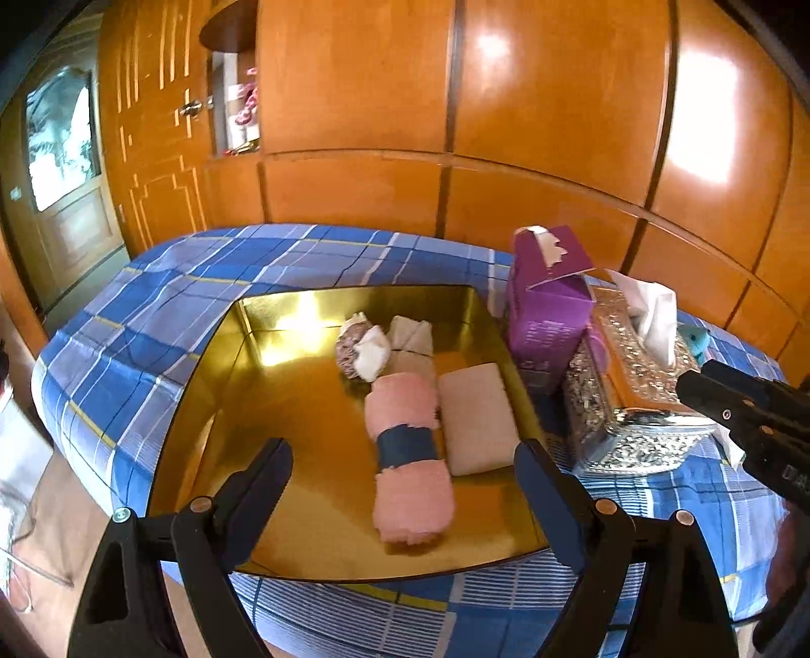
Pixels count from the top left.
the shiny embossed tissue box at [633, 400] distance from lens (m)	0.17
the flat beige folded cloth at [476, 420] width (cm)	6
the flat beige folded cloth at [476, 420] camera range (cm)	24
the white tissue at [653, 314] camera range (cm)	20
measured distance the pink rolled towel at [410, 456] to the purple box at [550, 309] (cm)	15
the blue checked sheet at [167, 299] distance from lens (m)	0.40
